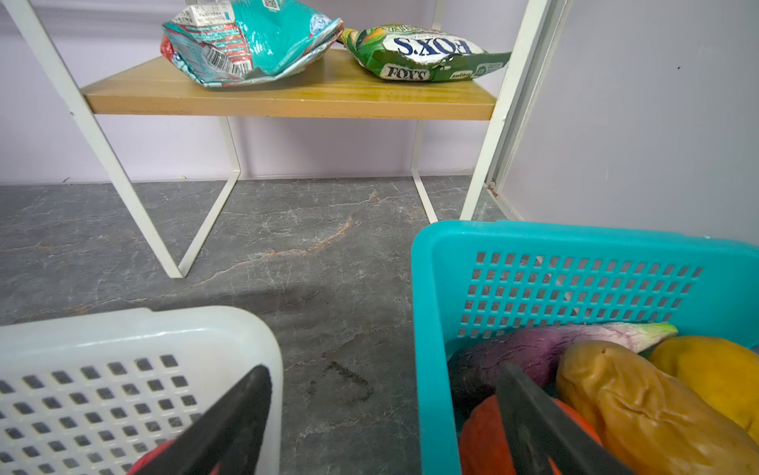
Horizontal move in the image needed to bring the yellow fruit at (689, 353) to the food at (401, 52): left.
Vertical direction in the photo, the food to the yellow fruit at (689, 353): down.
